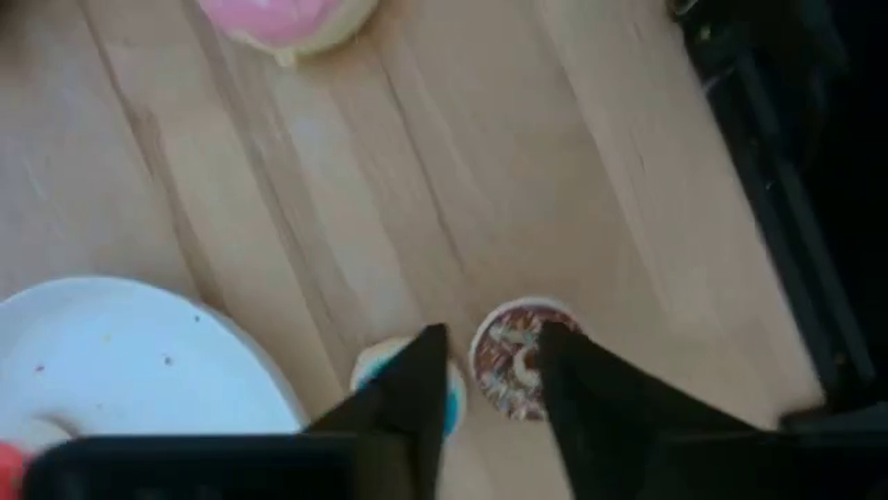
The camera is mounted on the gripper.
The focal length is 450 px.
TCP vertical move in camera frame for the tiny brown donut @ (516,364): Down.
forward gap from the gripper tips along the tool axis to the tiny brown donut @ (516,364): 5.2 cm.
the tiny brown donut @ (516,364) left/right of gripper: Right.
